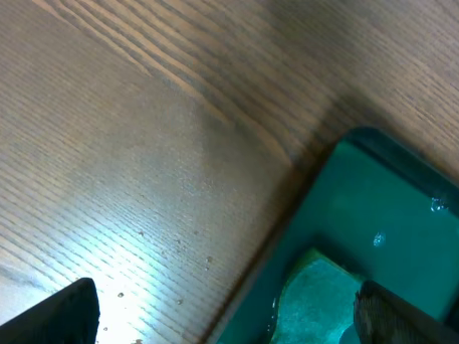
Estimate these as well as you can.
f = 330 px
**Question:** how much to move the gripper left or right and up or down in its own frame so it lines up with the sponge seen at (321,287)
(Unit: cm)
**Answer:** 7.3 centimeters right and 11.0 centimeters down

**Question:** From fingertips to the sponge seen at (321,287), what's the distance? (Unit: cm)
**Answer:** 17.7 centimeters

